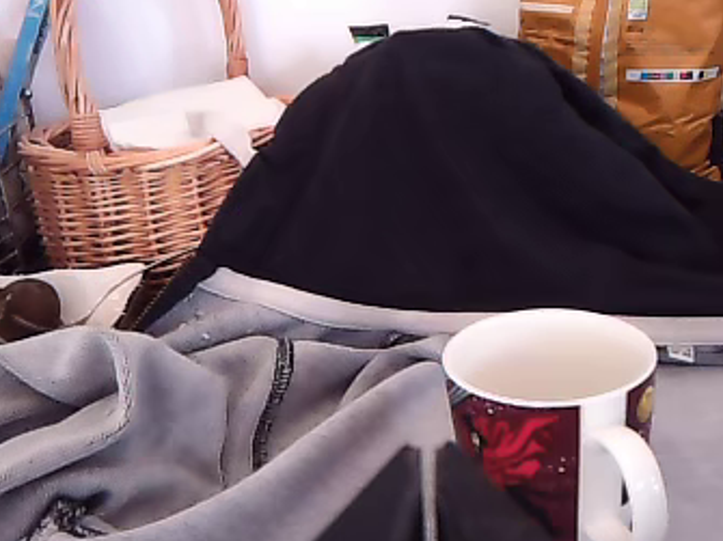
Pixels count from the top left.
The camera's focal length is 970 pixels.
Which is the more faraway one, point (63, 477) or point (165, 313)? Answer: Point (165, 313), by depth.
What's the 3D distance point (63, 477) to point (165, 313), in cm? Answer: Just about 13.3 cm.
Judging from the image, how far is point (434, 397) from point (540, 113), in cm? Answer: approx 16.0 cm
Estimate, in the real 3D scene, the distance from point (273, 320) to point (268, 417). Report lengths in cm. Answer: I get 6.7 cm.
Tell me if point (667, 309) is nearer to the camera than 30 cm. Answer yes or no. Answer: no
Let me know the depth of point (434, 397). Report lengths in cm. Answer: Roughly 49.1 cm.
